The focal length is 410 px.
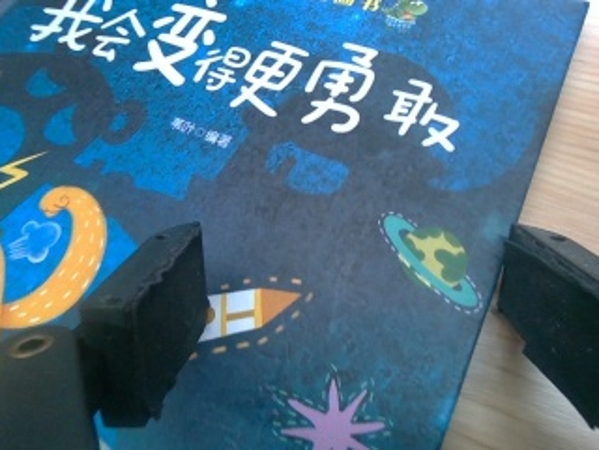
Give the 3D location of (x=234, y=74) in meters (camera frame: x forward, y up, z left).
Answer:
(0.138, 0.051, 0.022)

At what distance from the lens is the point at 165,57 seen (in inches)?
5.76

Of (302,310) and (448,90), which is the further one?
(448,90)

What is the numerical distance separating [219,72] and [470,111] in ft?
0.271

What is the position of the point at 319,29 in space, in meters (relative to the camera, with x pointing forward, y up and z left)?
(0.140, 0.068, -0.007)

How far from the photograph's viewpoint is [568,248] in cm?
7.6

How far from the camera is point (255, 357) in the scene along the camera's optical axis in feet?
0.287

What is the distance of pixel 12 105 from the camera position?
14.9 cm

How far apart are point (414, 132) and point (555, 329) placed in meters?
0.066

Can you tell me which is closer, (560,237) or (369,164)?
(560,237)

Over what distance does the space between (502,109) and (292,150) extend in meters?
0.063

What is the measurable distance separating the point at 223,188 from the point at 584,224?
0.102 meters

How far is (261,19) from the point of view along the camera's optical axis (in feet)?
0.481

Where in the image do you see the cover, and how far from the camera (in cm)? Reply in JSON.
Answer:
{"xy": [294, 186], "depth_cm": 11.7}

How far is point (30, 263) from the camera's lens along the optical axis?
0.120 m

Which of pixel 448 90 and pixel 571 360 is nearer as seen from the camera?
pixel 571 360

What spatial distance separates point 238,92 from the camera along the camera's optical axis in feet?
0.440

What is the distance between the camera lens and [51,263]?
11.9cm
